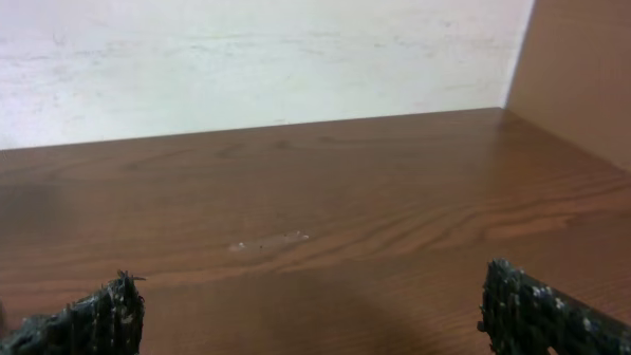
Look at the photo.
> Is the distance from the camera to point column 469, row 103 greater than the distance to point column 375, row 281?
yes
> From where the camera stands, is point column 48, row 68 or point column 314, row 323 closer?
point column 314, row 323
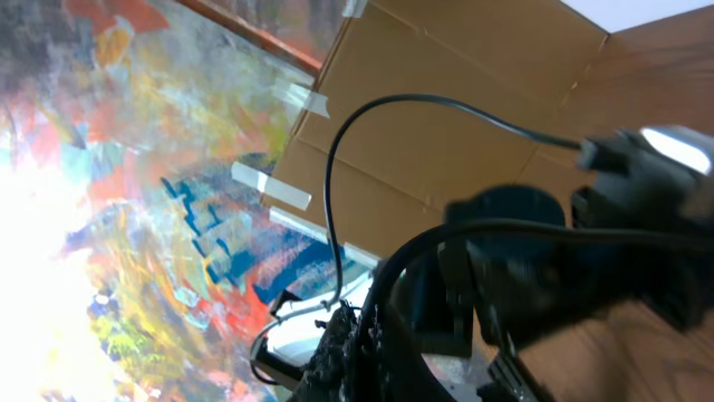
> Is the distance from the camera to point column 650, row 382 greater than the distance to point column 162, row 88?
no
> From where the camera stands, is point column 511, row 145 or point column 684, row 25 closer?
point column 684, row 25
